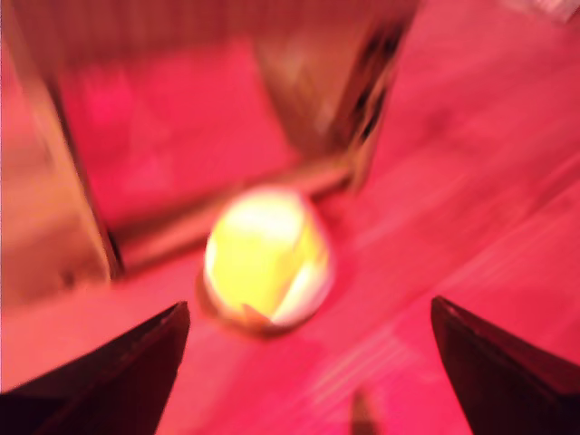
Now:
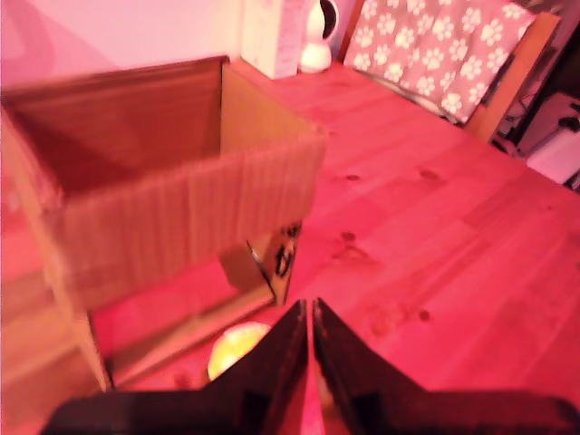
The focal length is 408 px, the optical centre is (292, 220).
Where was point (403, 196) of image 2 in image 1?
[516, 73]
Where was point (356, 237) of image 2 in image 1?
[457, 115]
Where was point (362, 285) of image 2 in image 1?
[472, 169]
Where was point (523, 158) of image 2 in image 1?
out of view
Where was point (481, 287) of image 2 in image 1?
out of view
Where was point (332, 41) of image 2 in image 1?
out of view
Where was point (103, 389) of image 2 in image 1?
[108, 268]
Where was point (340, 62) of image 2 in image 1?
out of view
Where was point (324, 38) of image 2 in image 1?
out of view
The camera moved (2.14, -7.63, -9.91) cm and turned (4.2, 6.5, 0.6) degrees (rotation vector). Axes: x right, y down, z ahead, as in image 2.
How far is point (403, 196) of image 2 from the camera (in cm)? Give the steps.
In image 1: (516, 73)
Lens distortion: small
Corrected for the turn = (516, 73) rotated by (-4.2, -6.5, -0.6) degrees = (454, 111)
Disparity in y = 111 − 196 = -85 px
Pixels from centre = 111 − 220 = -109 px
Depth = (focal length × move down − pixels from centre × move ahead) / disparity = (408 × (-7.63) − (-109) × (-9.91)) / (-85) = (-3113.04 − 1080.19) / (-85) = -4193.23 / (-85) = 49.3 cm
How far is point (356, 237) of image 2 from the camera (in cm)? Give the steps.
In image 1: (457, 115)
Lens distortion: small
Corrected for the turn = (457, 115) rotated by (-4.2, -6.5, -0.6) degrees = (402, 148)
Disparity in y = 148 − 237 = -89 px
Pixels from centre = 148 − 220 = -72 px
Depth = (focal length × move down − pixels from centre × move ahead) / disparity = (408 × (-7.63) − (-72) × (-9.91)) / (-89) = (-3113.04 − 713.52) / (-89) = -3826.56 / (-89) = 43.0 cm
